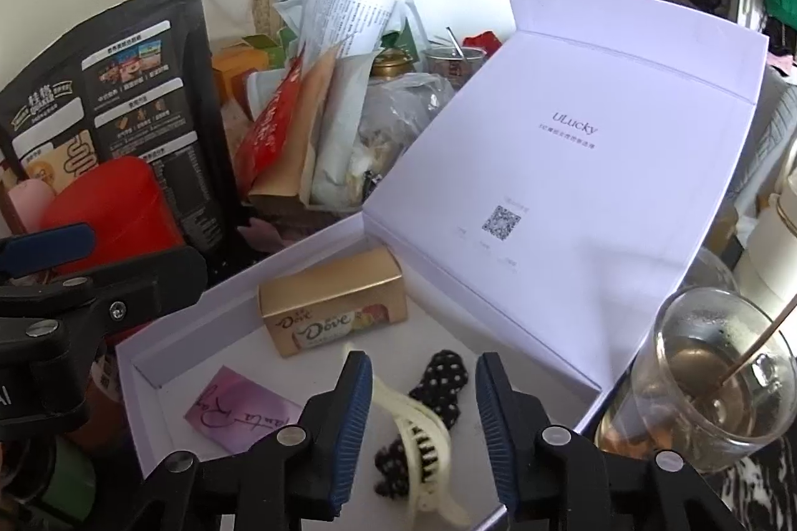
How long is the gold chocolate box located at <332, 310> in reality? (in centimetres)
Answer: 9.9 cm
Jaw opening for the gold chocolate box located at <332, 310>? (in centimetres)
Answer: 5.5 cm
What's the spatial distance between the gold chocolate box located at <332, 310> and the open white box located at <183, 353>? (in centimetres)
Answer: 12.5 cm
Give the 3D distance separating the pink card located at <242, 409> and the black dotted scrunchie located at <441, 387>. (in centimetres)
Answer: 12.9 cm
